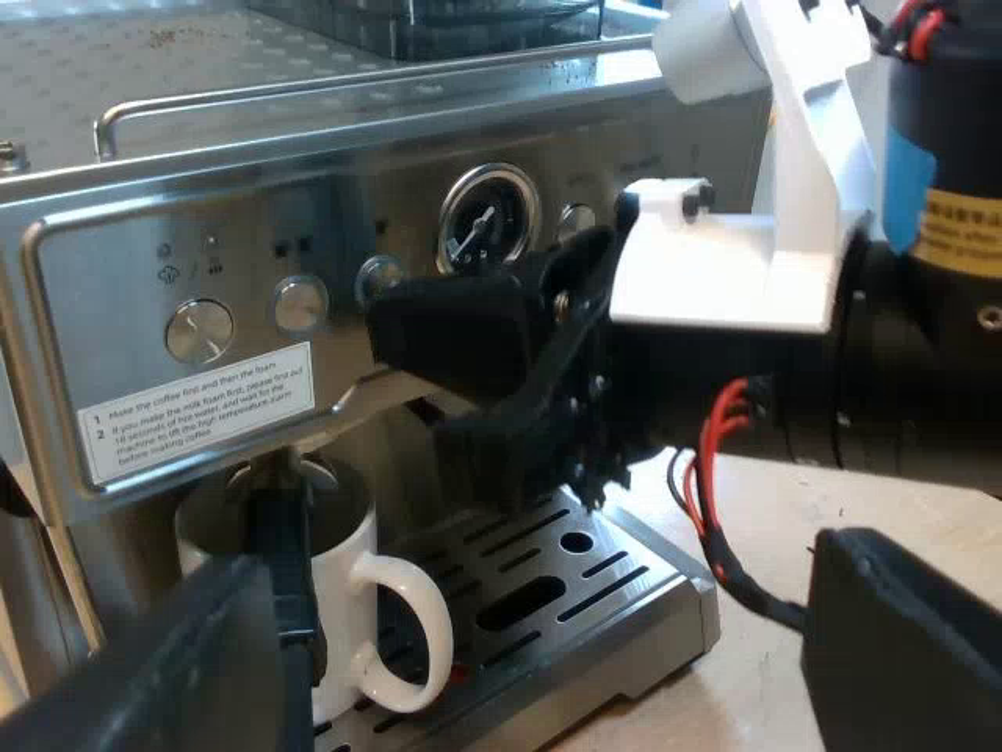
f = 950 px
Input: How much length does the white instruction label at pixel (196, 415) have?
Output: ~6.8 cm
Input: Figure out whether the white mug at pixel (342, 549) or the espresso machine at pixel (141, 267) is nearer the camera.
Output: the espresso machine
Input: the depth at the slotted drip tray at pixel (627, 588)?
Output: ~49.8 cm
